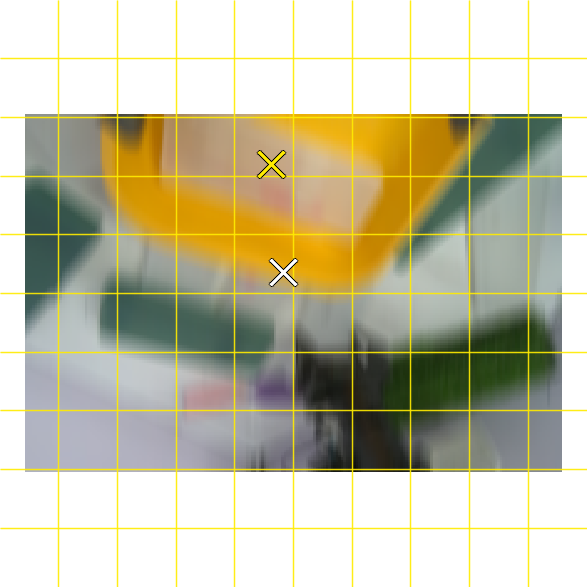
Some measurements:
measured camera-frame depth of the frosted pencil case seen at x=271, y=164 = 27.6 centimetres
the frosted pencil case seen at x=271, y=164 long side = 19.3 centimetres
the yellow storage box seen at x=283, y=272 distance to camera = 30.1 centimetres
